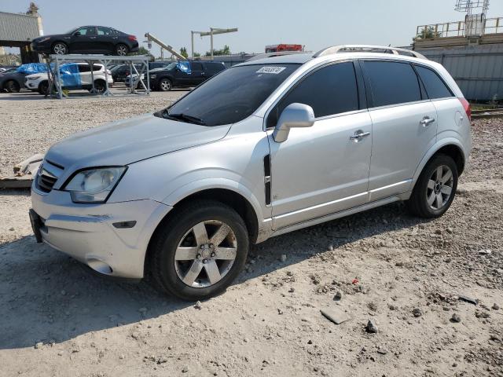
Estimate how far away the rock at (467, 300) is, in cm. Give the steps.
Edges: (458, 296), (478, 302)
Real span ~ 15.7 cm
Span in pixels = sqrt((478 - 458)**2 + (302 - 296)**2) = 21 px
Focal length ~ 440 px
Depth = focal length * real span / span in pixels = 440 * 15.7 / 21 = 329.0 cm
